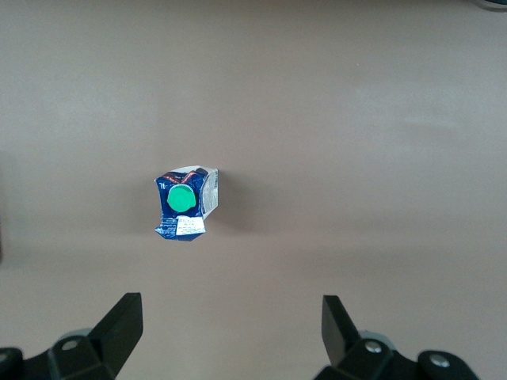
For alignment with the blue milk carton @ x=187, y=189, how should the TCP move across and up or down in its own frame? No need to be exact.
left 69 mm, then up 38 mm
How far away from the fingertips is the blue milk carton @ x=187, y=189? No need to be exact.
223 mm
